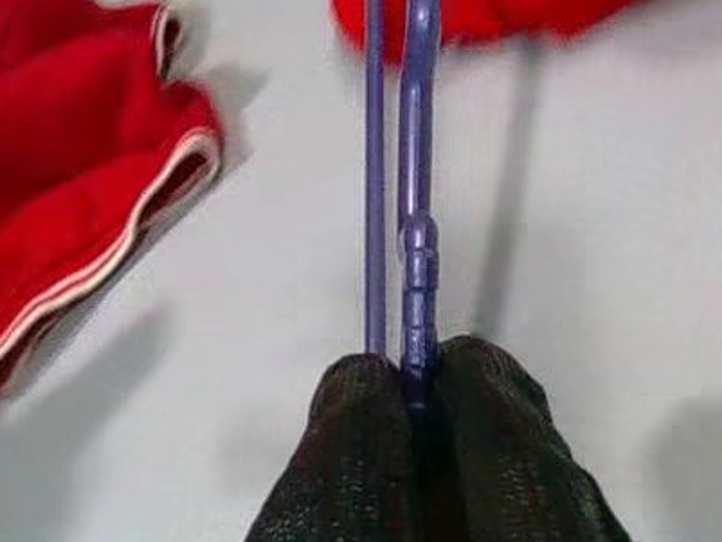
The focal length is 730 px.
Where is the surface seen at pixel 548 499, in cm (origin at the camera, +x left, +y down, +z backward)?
(-1.6, 2.0, -6.3)

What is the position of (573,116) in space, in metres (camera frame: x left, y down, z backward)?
(-0.056, -0.041, -0.197)

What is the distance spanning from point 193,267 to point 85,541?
0.09 metres

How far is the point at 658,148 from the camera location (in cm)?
17.8

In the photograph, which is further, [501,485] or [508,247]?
[508,247]

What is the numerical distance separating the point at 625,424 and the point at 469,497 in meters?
0.09

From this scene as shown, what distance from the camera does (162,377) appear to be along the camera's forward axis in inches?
8.83

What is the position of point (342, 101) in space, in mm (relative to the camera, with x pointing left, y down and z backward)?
(7, -58, -257)

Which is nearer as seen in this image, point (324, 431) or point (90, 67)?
point (324, 431)

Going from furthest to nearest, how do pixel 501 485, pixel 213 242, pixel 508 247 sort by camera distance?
pixel 213 242 → pixel 508 247 → pixel 501 485

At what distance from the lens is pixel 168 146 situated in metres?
0.27

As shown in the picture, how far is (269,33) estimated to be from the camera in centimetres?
31.3

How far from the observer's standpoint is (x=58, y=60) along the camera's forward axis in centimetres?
27.4

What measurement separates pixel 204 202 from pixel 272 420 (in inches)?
4.05

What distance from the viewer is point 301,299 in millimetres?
211

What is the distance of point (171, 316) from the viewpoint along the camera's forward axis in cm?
23.8

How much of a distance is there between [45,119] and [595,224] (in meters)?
0.21

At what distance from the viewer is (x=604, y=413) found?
14.7cm

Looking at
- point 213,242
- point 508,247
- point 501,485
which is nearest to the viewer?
point 501,485

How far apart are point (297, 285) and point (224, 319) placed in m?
0.03

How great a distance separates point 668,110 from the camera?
18.2 centimetres

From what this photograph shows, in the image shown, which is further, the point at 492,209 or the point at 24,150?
the point at 24,150
